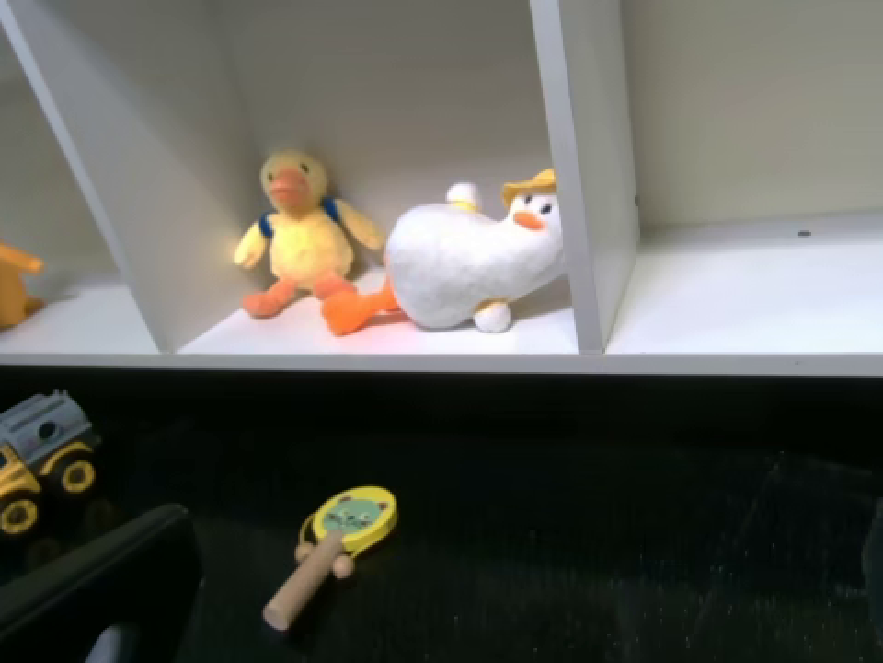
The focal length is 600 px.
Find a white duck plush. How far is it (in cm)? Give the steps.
Position in the image: (471, 260)
Endpoints: (432, 205), (452, 327)
Size in pixels = √((452 - 432)² + (327 - 205)²) = 124 px
Physical size ≈ 7.5 cm
Depth = focal length · physical size / size in pixels = 600 · 7.5 / 124 = 36.3 cm
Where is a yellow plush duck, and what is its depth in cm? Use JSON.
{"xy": [311, 255], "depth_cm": 47.1}
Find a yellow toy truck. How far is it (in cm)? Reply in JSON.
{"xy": [21, 459], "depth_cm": 41.9}
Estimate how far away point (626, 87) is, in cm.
42.1
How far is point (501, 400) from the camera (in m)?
0.46
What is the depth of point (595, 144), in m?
0.31
